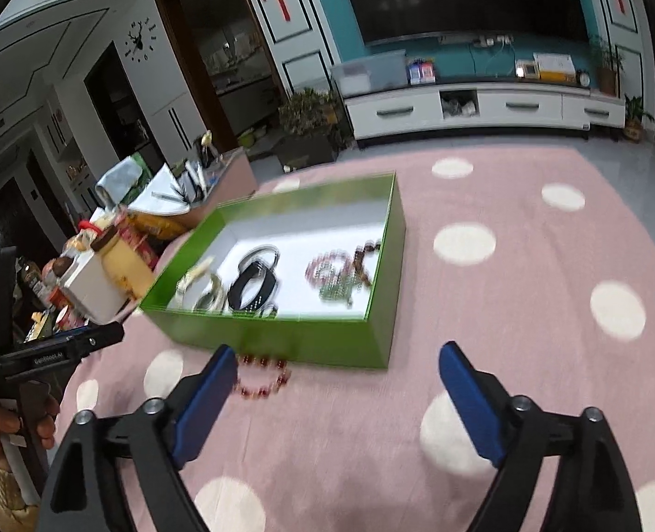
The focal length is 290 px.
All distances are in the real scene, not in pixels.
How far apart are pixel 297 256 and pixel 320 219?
5.9cm

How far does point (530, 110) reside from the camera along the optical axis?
4.008ft

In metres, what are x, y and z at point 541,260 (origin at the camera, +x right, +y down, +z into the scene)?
(0.221, -0.007, 0.234)

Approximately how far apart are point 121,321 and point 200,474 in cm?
33.7

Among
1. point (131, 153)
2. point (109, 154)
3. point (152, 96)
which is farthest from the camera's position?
point (131, 153)

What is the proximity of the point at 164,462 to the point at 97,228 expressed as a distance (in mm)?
496

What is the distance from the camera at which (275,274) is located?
0.355m

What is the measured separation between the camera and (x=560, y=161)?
1.145 feet

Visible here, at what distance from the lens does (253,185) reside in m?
0.602

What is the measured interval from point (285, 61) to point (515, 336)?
2261 mm

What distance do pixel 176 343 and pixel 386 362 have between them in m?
0.264

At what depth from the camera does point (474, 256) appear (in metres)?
0.272

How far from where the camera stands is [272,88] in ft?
10.992

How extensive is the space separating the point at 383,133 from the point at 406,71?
45.5 cm

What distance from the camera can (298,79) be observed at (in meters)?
1.808

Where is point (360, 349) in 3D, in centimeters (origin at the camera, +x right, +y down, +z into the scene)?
(2.3, 5.9, 19.5)

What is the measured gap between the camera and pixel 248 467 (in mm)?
181

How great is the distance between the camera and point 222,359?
103mm

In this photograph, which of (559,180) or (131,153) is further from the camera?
(131,153)

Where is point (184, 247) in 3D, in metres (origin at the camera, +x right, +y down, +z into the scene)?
(-0.194, -0.025, 0.351)

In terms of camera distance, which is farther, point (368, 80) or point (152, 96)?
point (152, 96)

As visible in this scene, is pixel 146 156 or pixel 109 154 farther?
pixel 146 156

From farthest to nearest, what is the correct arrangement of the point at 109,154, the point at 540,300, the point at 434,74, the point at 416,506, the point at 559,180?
the point at 109,154, the point at 434,74, the point at 559,180, the point at 540,300, the point at 416,506
